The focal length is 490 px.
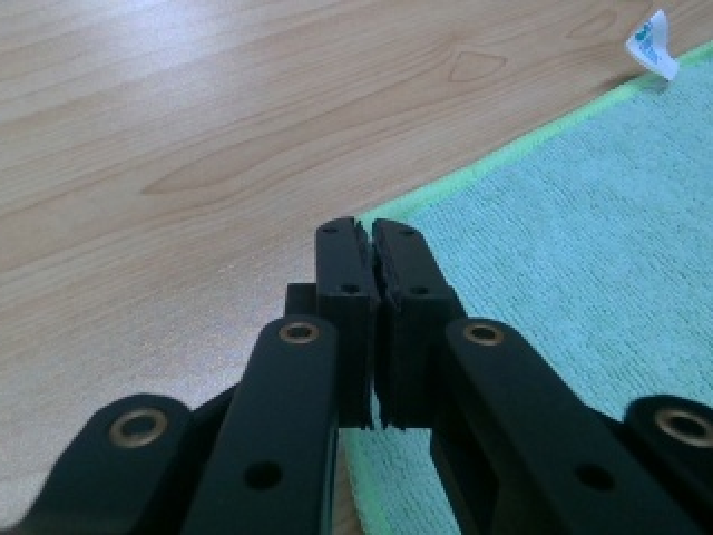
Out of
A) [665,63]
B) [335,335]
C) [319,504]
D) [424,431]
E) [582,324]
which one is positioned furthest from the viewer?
[665,63]

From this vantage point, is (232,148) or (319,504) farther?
(232,148)

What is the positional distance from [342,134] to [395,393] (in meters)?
0.114

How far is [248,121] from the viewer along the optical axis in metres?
0.170

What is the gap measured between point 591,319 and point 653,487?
11.4 centimetres

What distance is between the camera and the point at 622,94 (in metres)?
0.208

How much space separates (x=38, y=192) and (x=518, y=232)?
0.155 meters

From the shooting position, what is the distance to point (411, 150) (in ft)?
0.578

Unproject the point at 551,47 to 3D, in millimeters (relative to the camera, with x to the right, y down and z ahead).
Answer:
(85, -96, 215)

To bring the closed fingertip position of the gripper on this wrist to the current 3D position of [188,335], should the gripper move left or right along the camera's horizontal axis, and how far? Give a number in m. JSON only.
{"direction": "left", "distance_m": 0.046}

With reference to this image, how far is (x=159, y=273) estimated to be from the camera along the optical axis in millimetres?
139

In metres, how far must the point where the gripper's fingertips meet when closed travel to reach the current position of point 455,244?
0.062

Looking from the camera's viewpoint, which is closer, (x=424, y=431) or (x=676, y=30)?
(x=424, y=431)

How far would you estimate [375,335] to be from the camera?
9.0 centimetres

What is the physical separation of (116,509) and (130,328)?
92 mm

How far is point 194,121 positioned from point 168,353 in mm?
83

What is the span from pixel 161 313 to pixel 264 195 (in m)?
0.050

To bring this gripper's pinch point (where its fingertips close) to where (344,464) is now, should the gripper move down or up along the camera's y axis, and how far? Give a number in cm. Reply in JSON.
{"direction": "down", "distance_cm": 4.9}

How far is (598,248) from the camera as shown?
16.9 cm

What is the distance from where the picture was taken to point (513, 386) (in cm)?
6.6

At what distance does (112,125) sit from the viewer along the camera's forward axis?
0.160 metres

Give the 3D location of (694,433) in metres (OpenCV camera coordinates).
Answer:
(0.043, 0.021, 0.063)

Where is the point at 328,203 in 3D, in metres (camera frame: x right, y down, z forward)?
(-0.009, -0.021, 0.160)

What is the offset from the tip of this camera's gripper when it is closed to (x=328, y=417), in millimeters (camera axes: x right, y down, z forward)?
(-3, 23, -47)

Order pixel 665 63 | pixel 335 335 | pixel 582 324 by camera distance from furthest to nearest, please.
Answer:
pixel 665 63, pixel 582 324, pixel 335 335

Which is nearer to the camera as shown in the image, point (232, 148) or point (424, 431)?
point (424, 431)

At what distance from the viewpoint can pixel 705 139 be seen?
0.204m
